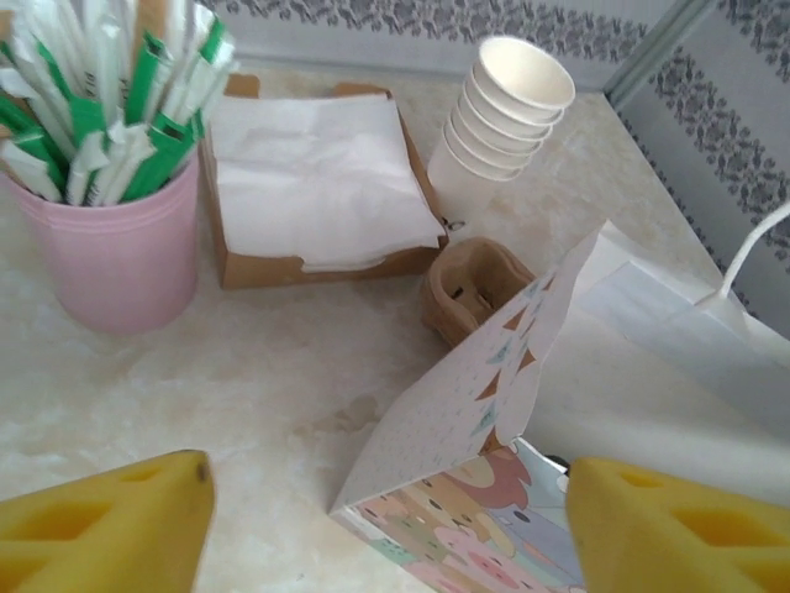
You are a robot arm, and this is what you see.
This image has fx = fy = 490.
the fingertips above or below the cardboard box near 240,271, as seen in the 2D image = below
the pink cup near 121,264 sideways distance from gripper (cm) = 16.8 left
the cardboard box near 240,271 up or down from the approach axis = down
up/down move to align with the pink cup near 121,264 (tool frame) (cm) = 4.0 down
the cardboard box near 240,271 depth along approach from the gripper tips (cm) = 30.1
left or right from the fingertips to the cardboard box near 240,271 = left
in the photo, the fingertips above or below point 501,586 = above
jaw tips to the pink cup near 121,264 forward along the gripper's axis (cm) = 20.9
